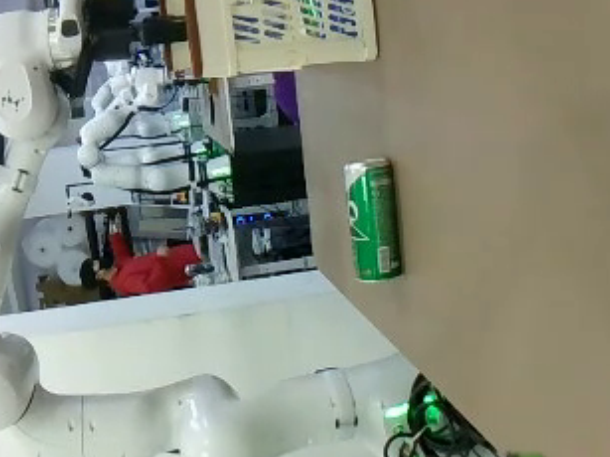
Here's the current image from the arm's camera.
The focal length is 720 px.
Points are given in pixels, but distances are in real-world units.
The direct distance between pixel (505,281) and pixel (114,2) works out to 25 inches.
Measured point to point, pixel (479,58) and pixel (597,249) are 7 inches apart.
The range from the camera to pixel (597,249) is 16 inches.
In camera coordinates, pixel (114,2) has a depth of 36 inches.
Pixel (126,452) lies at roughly 39 inches from the camera.
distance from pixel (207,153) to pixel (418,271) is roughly 84 inches
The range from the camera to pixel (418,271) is 29 inches.
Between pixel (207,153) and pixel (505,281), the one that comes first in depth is pixel (505,281).
